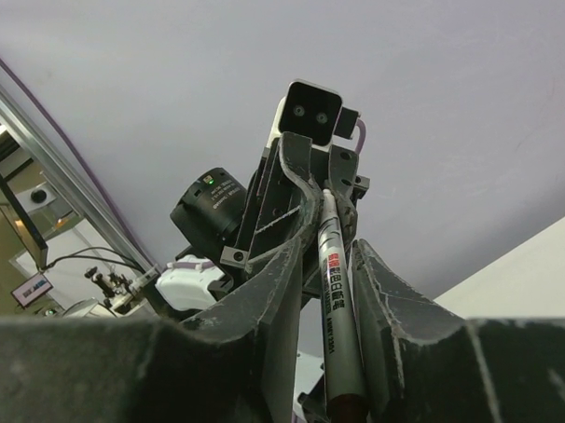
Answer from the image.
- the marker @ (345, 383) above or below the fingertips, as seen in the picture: Below.
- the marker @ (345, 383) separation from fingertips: 6 centimetres.
